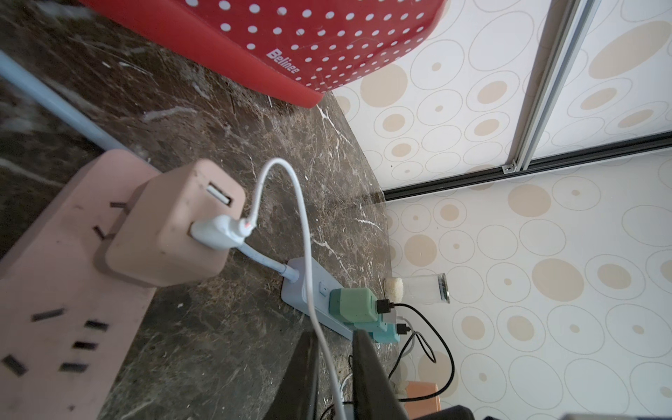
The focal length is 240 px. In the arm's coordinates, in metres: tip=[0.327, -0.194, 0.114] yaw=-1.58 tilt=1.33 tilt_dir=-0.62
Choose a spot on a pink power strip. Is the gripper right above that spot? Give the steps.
Pink power strip: pixel (71, 312)
Going straight down, the gripper lands at: (163, 340)
Error right in the image ≈ -0.053 m
Error up in the image ≈ 0.010 m
Image right, in the arm's axes = (cos(yaw), sin(yaw)) = (cos(-1.58), sin(-1.58)) = (-0.009, -1.000)
Image up, in the arm's axes = (-sin(yaw), cos(yaw)) = (1.000, -0.009)
Move = error right · image right + error up · image up = -0.053 · (-0.009, -1.000) + 0.010 · (1.000, -0.009) = (0.010, 0.053) m
New position = tip + move = (0.327, -0.194) + (0.010, 0.053) = (0.337, -0.141) m
Length of the move = √(0.010² + 0.053²) = 0.054 m
Lined up (within 0.02 m)? 0.054 ≥ 0.02, so no
